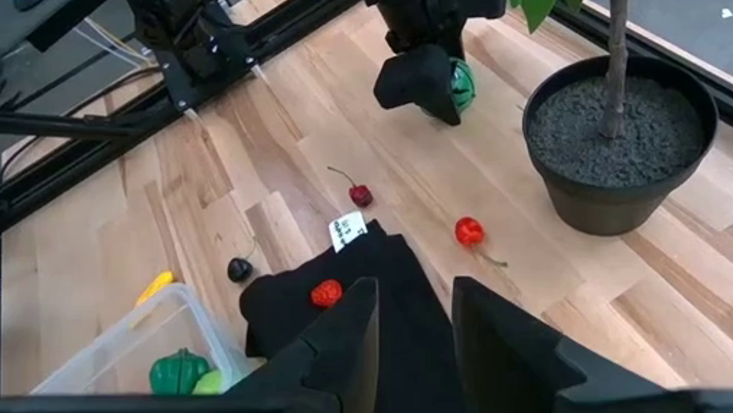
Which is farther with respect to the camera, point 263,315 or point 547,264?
point 263,315

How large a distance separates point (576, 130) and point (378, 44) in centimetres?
33.6

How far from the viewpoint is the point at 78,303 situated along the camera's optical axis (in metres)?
0.526

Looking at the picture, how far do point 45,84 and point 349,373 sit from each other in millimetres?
2974

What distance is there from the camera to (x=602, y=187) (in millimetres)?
292

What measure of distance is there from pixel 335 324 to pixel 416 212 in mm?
372

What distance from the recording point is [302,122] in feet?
1.873

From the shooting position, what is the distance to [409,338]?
371 millimetres

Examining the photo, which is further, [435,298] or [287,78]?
[287,78]

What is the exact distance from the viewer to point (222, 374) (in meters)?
0.326

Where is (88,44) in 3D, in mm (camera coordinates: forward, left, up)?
(2438, 1428, 835)

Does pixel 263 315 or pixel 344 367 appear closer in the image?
pixel 344 367

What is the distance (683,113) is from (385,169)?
0.263 metres

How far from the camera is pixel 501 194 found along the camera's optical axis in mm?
427

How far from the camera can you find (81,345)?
491 mm

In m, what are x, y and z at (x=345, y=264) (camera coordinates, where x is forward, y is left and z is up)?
(0.429, 0.019, -0.054)

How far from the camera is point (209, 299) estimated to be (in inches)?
18.50

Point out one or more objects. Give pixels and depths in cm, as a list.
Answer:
- dark berry (241, 267): 46.2 cm
- small striped green watermelon toy (456, 88): 45.1 cm
